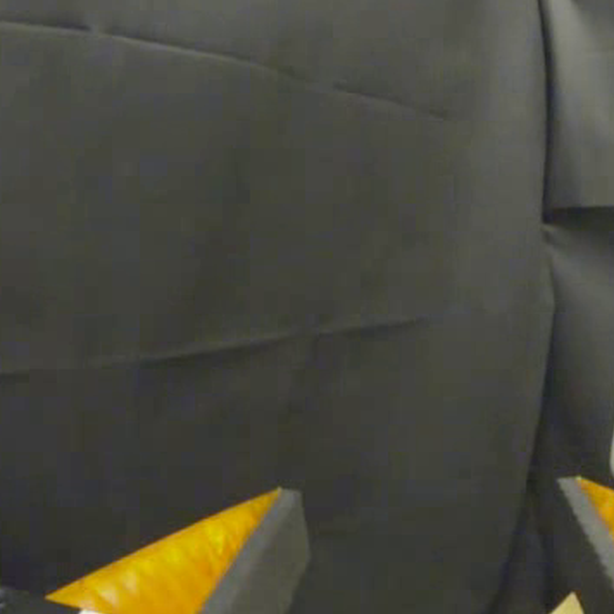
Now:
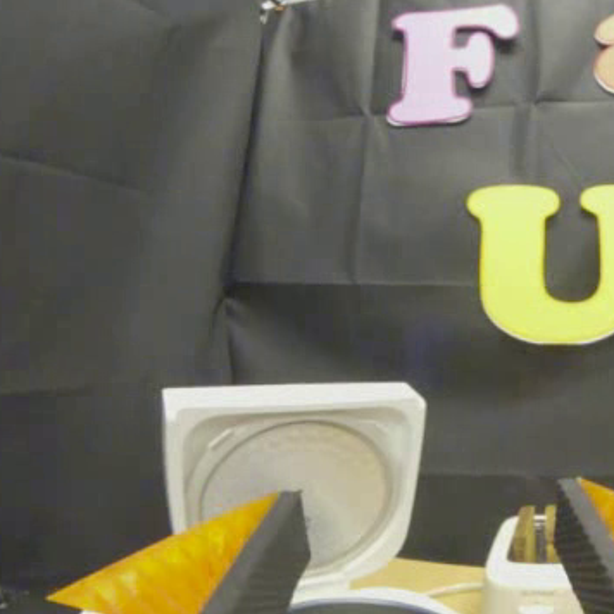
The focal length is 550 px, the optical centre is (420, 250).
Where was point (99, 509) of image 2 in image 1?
[431, 439]
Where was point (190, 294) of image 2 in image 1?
[514, 220]
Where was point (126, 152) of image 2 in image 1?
[447, 85]
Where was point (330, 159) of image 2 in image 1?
out of view
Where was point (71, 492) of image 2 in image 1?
[407, 423]
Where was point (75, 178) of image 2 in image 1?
[406, 110]
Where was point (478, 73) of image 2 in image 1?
out of view
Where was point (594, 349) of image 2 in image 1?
out of view
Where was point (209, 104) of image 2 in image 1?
[505, 40]
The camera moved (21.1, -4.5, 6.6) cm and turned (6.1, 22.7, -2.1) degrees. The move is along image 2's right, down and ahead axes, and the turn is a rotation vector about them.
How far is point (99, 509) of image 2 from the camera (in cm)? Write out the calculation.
Same point in image 1: (431, 439)
Lens distortion: too large to triangulate
Depth by eye ≈ 73.0 cm
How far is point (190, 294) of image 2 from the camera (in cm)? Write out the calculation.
Same point in image 1: (514, 220)
Lens distortion: too large to triangulate
Depth by eye ≈ 103.1 cm
